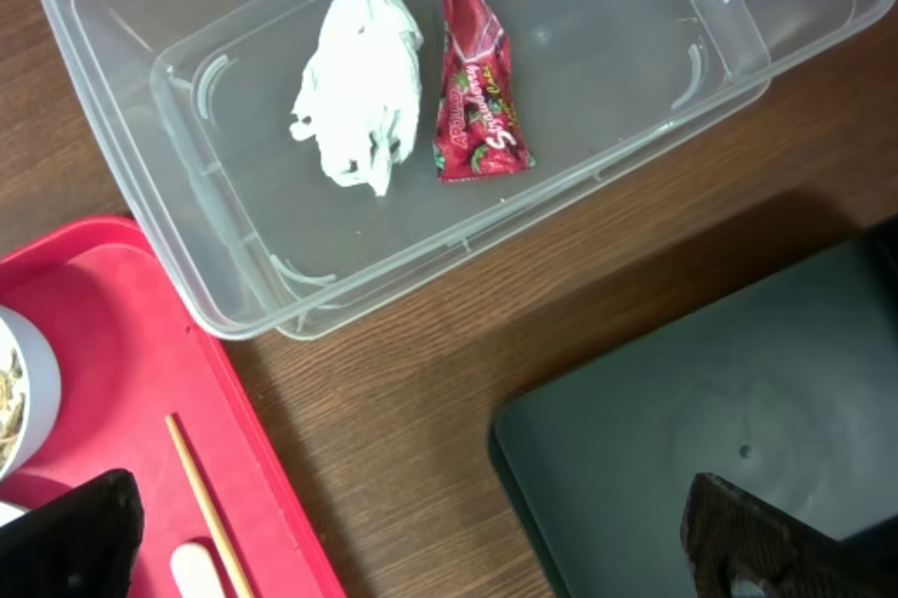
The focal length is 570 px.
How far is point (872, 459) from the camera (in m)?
0.315
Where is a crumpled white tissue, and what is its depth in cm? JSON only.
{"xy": [356, 86], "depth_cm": 29.8}
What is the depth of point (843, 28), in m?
0.324
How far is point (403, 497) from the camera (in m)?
0.319
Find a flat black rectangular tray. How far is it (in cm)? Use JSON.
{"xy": [766, 414], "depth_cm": 31.7}
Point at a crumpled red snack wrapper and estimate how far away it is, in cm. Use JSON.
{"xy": [473, 86], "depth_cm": 31.1}
